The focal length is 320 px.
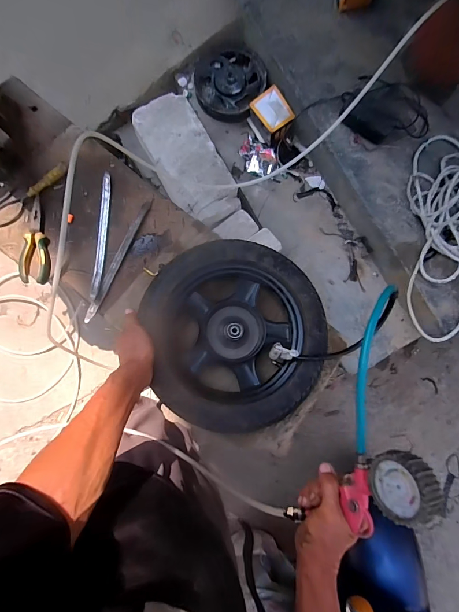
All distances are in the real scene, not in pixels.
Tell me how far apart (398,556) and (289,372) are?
2.418 ft

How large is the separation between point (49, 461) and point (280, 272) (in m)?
0.472

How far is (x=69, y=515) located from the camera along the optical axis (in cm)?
33.8

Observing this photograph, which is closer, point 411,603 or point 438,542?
point 411,603

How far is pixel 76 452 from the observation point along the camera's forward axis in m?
0.379

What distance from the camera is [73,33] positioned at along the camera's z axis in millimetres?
1227

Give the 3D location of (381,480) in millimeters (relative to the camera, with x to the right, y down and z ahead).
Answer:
(176, 202, 371)

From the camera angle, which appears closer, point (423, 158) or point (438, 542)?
point (423, 158)

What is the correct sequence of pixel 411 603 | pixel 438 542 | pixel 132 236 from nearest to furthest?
pixel 132 236 < pixel 411 603 < pixel 438 542

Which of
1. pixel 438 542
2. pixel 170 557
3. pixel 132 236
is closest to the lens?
pixel 170 557

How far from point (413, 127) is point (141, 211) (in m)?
0.992

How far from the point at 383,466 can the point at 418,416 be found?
122.1 centimetres

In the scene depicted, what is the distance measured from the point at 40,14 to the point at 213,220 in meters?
1.075

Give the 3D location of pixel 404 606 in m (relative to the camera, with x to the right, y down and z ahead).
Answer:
(0.438, 0.753, 0.806)

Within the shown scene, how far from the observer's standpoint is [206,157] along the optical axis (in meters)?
1.051

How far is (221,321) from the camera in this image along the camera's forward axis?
2.119 ft

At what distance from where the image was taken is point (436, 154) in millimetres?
1110

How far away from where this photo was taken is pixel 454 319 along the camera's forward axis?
105.3 cm

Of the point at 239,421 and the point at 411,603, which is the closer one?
the point at 239,421

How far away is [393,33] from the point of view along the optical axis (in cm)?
110.8

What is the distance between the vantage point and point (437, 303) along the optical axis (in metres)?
1.061

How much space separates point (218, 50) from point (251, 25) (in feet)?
0.458

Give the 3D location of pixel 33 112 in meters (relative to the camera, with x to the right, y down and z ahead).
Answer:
(-0.458, -0.453, 0.753)
